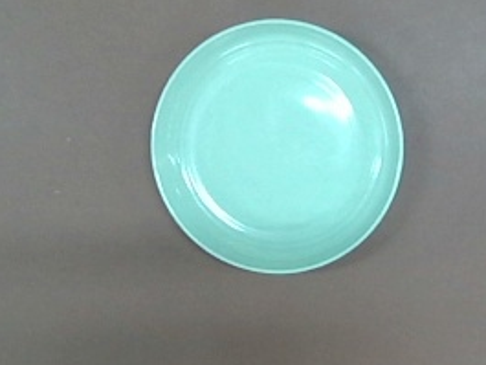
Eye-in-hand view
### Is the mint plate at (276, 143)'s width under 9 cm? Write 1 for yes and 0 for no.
0

